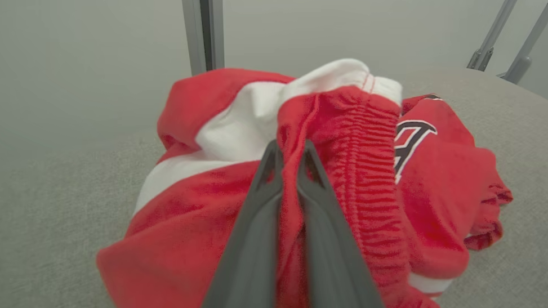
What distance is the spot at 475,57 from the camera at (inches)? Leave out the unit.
37.6
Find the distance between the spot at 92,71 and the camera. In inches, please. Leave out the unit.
18.8
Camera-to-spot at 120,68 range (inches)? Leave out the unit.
19.4
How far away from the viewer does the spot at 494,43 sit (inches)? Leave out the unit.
36.3
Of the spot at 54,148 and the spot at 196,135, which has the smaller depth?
spot at 196,135
